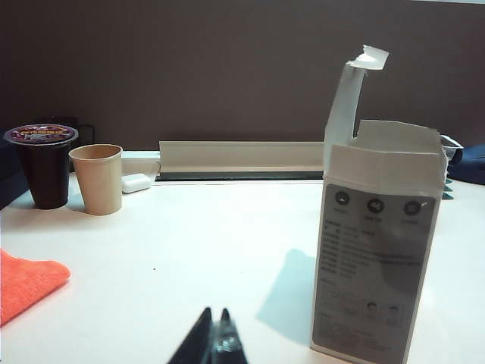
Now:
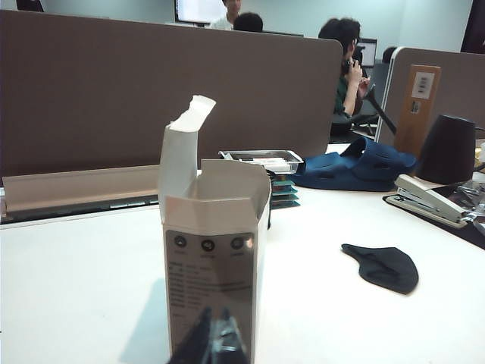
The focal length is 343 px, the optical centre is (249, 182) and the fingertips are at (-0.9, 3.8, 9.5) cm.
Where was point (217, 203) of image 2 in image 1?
[395, 155]
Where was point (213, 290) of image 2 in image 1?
[373, 259]
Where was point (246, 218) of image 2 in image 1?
[430, 179]
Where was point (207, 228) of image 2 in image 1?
[378, 185]
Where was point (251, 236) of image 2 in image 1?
[431, 203]
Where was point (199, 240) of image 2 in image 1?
[366, 198]
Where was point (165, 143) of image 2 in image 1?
[342, 83]
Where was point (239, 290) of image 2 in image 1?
[404, 265]
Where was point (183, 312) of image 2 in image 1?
[333, 278]
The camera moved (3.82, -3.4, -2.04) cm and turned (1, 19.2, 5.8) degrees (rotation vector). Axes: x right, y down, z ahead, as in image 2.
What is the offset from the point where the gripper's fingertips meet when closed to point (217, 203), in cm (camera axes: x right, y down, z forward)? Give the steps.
In image 1: (395, 155)
Lens distortion: small
Corrected for the turn = (395, 155) rotated by (-1, -19.2, -5.8) degrees = (269, 155)
Parallax in x = 269 - 217 = 52 px
Pixels from centre = 269 - 249 = 20 px
Depth = (focal length · move right - pixels from centre · move ahead) / parallax = (343 · 3.82 - 20 · (-2.04)) / 52 = (1310.26 - (-40.8)) / 52 = 1351.06 / 52 = 26.0 cm
Right of the camera = (x - centre x) · depth / focal length = (217 - 249) · 26.0 / 343 = -2.4 cm
Down from the camera = (y - centre y) · depth / focal length = (203 - 182) · 26.0 / 343 = 1.6 cm
Offset = (right, down, depth) - fingertips = (-2.4, 1.6, 26.0) - (-0.9, 3.8, 9.5) = (-1.5, -2.2, 16.5) cm
Would closing now pinch that exact spot? no
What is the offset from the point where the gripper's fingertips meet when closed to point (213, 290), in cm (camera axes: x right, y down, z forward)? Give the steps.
In image 1: (373, 259)
Lens distortion: small
Corrected for the turn = (373, 259) rotated by (-1, -19.2, -5.8) degrees = (260, 254)
Parallax in x = 260 - 213 = 47 px
Pixels from centre = 260 - 249 = 11 px
Depth = (focal length · move right - pixels from centre · move ahead) / parallax = (343 · 3.82 - 11 · (-2.04)) / 47 = (1310.26 - (-22.44)) / 47 = 1332.7 / 47 = 28.4 cm
Right of the camera = (x - centre x) · depth / focal length = (213 - 249) · 28.4 / 343 = -3.0 cm
Down from the camera = (y - centre y) · depth / focal length = (290 - 182) · 28.4 / 343 = 8.9 cm
Offset = (right, down, depth) - fingertips = (-3.0, 8.9, 28.4) - (-0.9, 3.8, 9.5) = (-2.1, 5.1, 18.9) cm
Would closing now pinch that exact spot? no
